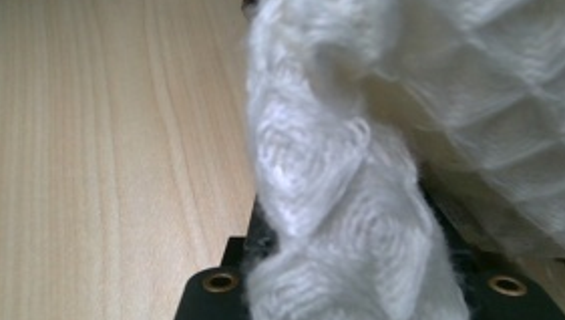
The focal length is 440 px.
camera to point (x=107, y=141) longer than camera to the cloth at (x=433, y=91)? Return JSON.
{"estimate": true}
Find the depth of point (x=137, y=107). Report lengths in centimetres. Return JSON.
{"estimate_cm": 16.4}
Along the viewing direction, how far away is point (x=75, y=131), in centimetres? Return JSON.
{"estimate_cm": 16.1}
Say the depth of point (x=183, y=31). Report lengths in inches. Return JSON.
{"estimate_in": 7.3}
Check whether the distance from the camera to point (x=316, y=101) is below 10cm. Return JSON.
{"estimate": true}
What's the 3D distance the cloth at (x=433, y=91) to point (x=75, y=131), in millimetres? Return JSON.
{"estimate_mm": 136}
